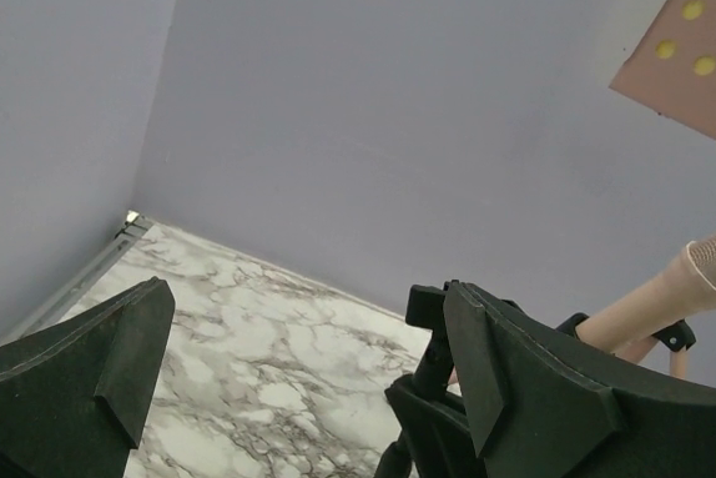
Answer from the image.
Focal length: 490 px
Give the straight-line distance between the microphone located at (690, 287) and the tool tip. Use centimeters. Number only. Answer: 31.5
